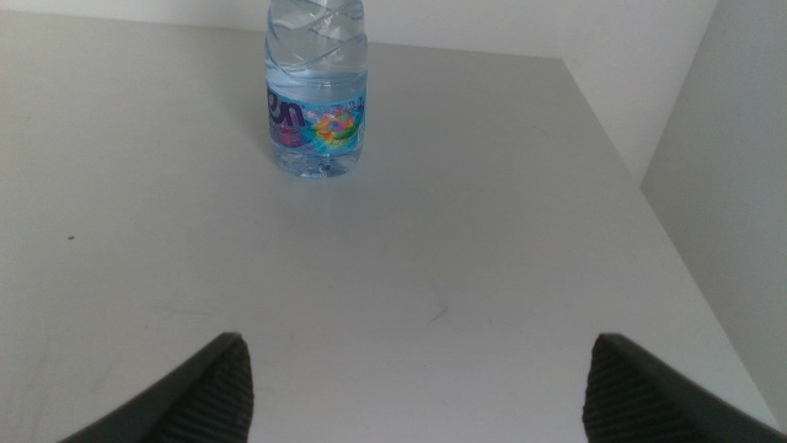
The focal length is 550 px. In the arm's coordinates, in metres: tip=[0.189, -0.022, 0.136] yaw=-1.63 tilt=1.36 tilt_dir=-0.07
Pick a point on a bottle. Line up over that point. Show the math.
Bottle: at (315, 41)
Going straight down, the gripper lands: below the picture
Gap right in the picture ≈ -0.053 m
Gap up in the picture ≈ 0.248 m
Picture right, in the arm's axes = (cos(yaw), sin(yaw)) = (cos(-1.63), sin(-1.63)) = (-0.059, -0.998)
Picture up, in the arm's axes = (-sin(yaw), cos(yaw)) = (0.998, -0.059)
Move = gap right × picture right + gap up × picture up = -0.053 × (-0.059, -0.998) + 0.248 × (0.998, -0.059) = (0.251, 0.038) m
Goal = tip + move = (0.189, -0.022) + (0.251, 0.038) = (0.440, 0.016) m
Length of the move = √(0.251² + 0.038²) = 0.254 m
Already lined up (within 0.02 m)? 0.254 ≥ 0.02, so no
